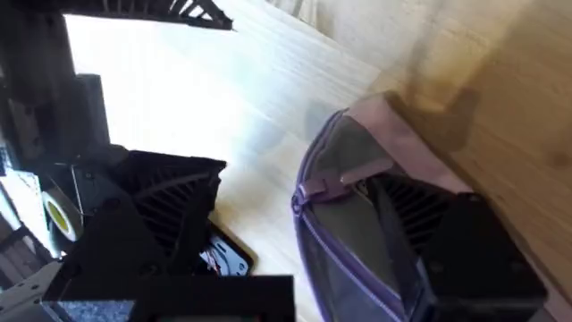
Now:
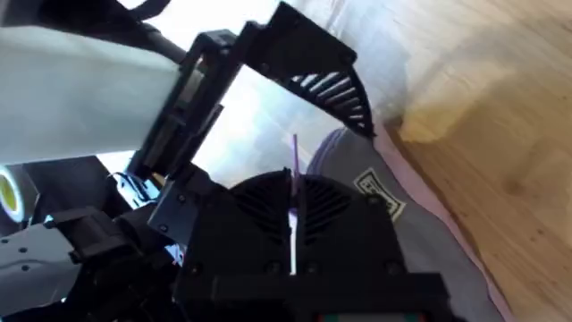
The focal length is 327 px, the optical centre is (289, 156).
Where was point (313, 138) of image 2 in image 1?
[312, 131]
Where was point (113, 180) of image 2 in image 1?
hidden
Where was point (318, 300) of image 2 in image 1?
on the gripper
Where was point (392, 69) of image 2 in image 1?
[383, 37]
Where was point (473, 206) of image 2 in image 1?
[509, 187]
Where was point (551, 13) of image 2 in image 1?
out of view
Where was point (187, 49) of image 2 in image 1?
hidden
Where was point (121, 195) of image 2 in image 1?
hidden
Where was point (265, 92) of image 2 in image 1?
[254, 89]
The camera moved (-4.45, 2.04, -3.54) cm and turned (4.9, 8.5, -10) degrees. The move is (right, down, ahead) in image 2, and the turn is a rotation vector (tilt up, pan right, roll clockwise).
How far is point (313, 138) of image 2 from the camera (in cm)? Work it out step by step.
In image 1: (312, 131)
Lens distortion: small
With the camera's turn undone = (312, 131) rotated by (-4.9, -8.5, 10) degrees = (265, 159)
Parallax in x = 265 - 313 = -48 px
Pixels from centre = 265 - 289 = -24 px
Depth = (focal length * move right - pixels from centre * move ahead) / parallax = (327 * (-4.45) - (-24) * (-3.54)) / (-48) = (-1455.15 - 84.96) / (-48) = -1540.11 / (-48) = 32.1 cm
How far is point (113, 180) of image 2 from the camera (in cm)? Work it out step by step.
In image 1: hidden, so can't triangulate
Estimated depth ~ 51.1 cm
